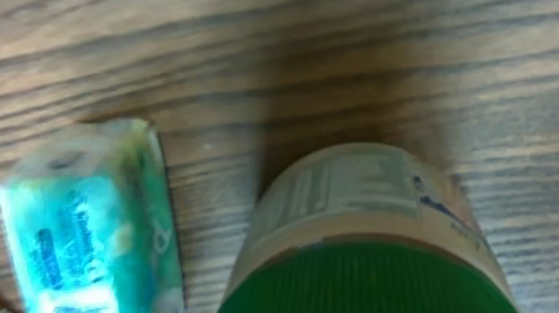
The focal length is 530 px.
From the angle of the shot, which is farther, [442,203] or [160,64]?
[160,64]

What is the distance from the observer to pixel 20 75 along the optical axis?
0.159m

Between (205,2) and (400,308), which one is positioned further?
(205,2)

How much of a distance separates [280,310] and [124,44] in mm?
101

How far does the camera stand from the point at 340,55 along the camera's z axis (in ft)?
0.479

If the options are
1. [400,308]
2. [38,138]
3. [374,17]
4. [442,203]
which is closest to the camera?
[400,308]

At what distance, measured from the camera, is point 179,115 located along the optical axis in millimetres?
158

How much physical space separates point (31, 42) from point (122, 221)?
0.230 feet

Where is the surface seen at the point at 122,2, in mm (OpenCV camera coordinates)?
(-44, -43, 148)

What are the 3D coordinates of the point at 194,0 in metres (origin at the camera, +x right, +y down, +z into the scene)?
(-0.023, -0.043, 0.146)

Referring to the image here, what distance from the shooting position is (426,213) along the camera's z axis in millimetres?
107

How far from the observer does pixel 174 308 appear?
0.156 m

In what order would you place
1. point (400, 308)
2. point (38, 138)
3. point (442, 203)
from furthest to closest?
1. point (38, 138)
2. point (442, 203)
3. point (400, 308)

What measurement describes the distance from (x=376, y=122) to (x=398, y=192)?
1.70 inches

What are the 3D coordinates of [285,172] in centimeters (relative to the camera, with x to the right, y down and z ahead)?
(0.2, 0.5, 14.9)

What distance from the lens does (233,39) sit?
14.8cm

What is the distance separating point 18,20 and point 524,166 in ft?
0.500

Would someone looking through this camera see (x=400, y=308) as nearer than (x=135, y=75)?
Yes

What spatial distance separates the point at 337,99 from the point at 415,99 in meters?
0.022

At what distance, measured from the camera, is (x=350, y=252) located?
0.298 feet

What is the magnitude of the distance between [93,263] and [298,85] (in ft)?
0.236

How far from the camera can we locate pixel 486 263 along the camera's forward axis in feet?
0.330

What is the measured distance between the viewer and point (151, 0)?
147 millimetres
